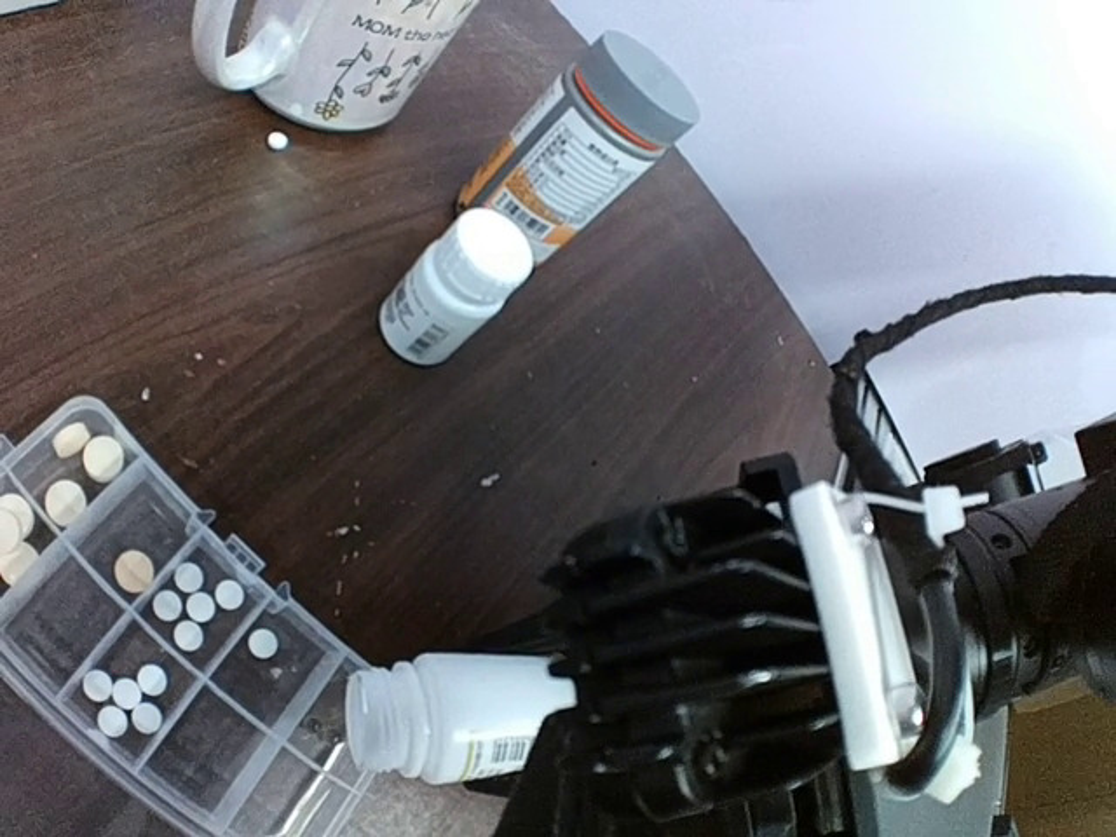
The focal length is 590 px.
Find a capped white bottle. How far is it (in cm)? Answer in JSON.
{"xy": [454, 288], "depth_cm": 17.9}
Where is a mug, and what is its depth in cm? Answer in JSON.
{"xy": [332, 61], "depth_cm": 18.3}
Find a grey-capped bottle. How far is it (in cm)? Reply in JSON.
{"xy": [585, 149], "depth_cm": 20.3}
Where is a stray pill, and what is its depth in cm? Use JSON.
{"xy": [276, 140], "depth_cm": 20.1}
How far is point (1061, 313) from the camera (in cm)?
41.0
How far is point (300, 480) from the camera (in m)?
0.17
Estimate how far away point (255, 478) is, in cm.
16.0
